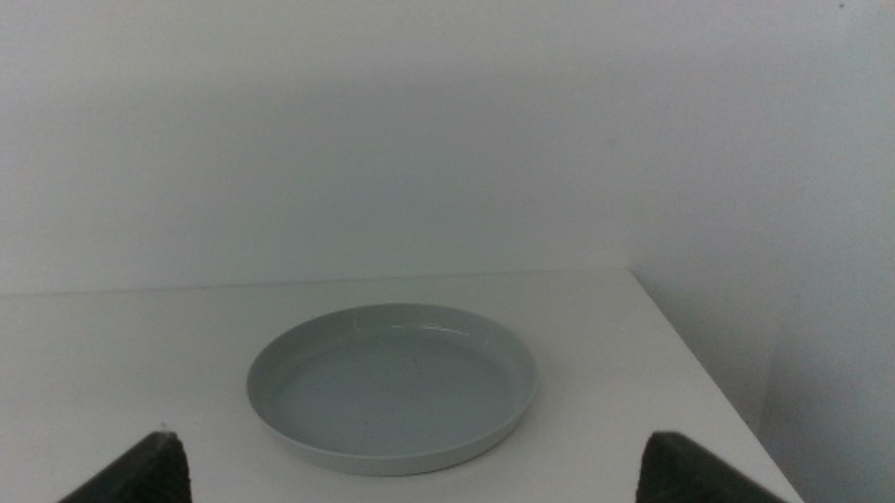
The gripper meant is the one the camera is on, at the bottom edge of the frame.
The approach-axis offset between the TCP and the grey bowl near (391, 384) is 34.0 cm.
